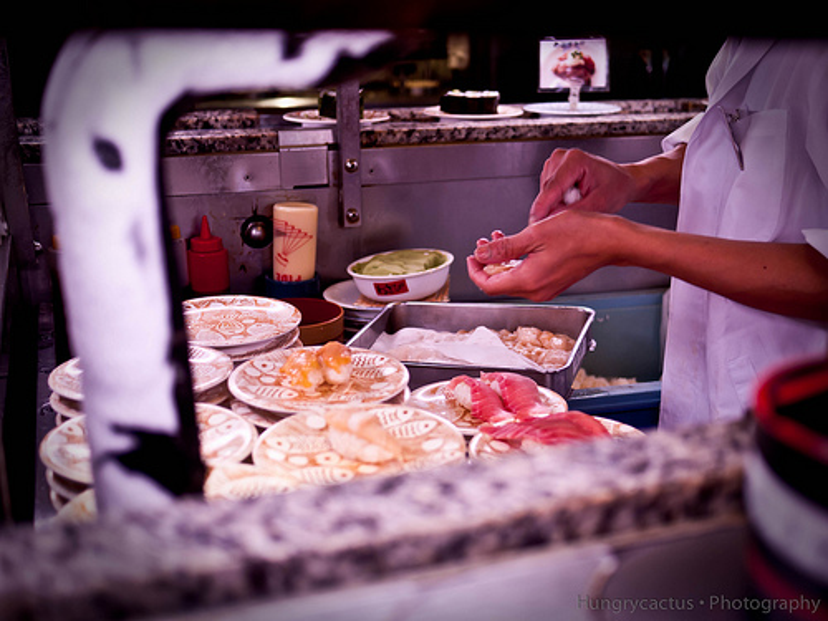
- If you stretched a string from the metal tray of food at pixel (491,320) straight to the white bowl at pixel (401,282), how long would it be in cm? Reply in plain English.
- approx 11.2 cm
- Looking at this photo, what's the depth of the white bowl at pixel (401,282) in cm? Reply in plain English.
- The white bowl at pixel (401,282) sits about 120.4 cm away.
- Which is the far one, the metal tray of food at pixel (491,320) or the raw fish slice at pixel (548,429)? Reply in plain English.
- The metal tray of food, I'd say.
- Find the depth of the spot at pixel (678,467). Use cm. Reply in plain English.
- 51.1 cm, roughly.
- Please determine whether the white plate at pixel (333,467) is closer to the camera than the spot at pixel (72,121).
- no
- In three-dimensional space, how far apart are the white plate at pixel (333,467) and the raw fish slice at pixel (548,429) in cm? Reply in plain English.
- roughly 15.7 cm
- What's the distance from my viewpoint to the spot at pixel (318,505) in cm? Reply in plain English.
- Approximately 50.1 cm.
- Say the depth of the spot at pixel (805,489). Use cm. Reply in plain English.
- That's 47.4 cm.
